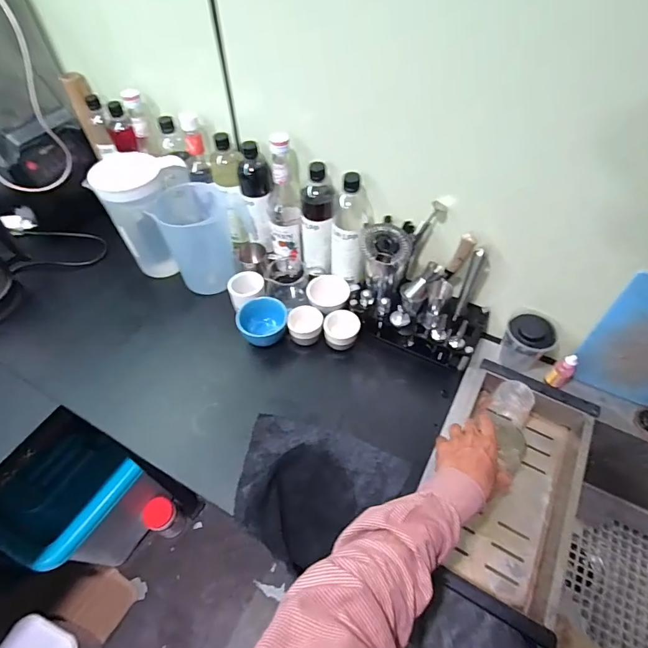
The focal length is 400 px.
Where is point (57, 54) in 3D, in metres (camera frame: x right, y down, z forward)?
(-0.565, -0.571, 0.854)

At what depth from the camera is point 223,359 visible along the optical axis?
79.4 cm

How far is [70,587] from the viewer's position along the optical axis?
53.55 inches

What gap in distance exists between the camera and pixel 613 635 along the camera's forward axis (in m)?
0.670

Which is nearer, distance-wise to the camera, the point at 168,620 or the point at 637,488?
the point at 637,488

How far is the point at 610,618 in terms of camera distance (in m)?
0.683

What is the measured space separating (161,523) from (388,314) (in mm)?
1085

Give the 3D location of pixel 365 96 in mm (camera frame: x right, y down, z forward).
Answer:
(77, -422, 749)

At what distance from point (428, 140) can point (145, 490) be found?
53.57 inches

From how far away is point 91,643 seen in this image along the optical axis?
1232mm

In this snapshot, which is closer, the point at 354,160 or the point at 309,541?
the point at 309,541

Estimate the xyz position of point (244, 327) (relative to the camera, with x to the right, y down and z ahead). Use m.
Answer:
(-0.154, 0.007, 0.779)

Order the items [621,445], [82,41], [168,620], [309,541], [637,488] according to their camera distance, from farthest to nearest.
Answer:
[168,620] → [82,41] → [637,488] → [621,445] → [309,541]

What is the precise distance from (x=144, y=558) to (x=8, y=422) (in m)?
0.912

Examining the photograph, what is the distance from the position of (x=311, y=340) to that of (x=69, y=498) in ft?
3.017

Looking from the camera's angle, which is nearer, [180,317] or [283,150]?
[283,150]

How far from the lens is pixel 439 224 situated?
2.244ft

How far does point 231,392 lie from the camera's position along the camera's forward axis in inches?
29.65

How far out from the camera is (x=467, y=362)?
0.738m

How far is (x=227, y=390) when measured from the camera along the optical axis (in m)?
0.753

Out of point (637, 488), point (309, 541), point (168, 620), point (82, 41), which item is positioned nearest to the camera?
point (309, 541)

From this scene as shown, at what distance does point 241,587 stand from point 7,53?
168.5 cm

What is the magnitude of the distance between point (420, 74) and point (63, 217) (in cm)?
88.8
